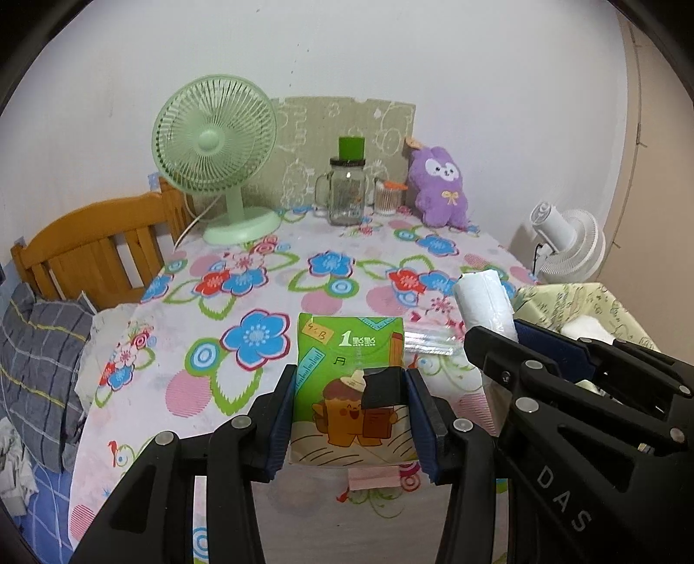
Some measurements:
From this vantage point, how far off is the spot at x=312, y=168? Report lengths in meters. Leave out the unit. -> 0.584
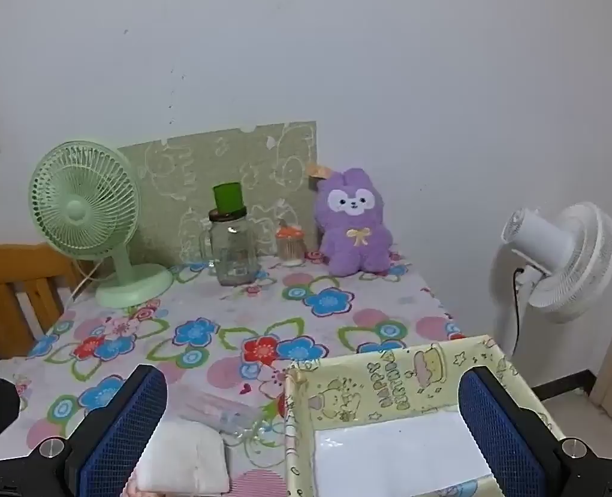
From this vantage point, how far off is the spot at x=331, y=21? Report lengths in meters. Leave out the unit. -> 0.655
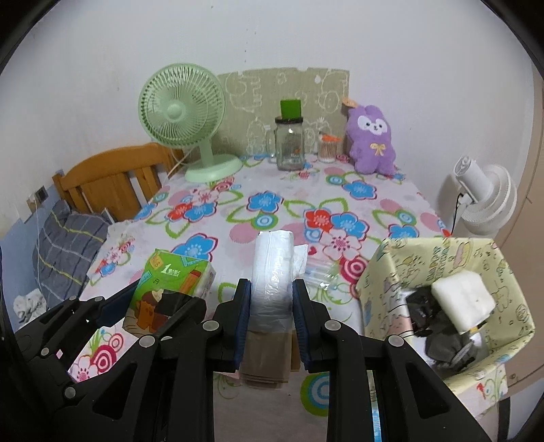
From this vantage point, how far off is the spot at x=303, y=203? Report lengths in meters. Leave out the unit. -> 0.414
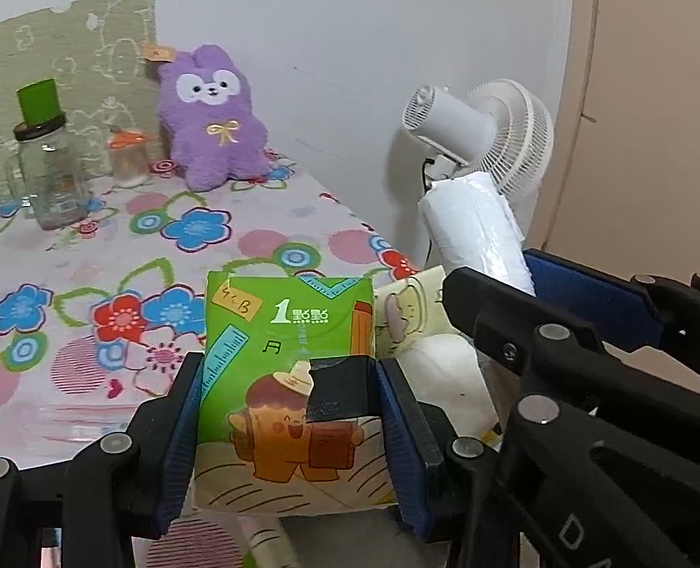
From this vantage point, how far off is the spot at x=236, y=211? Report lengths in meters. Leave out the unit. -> 0.489
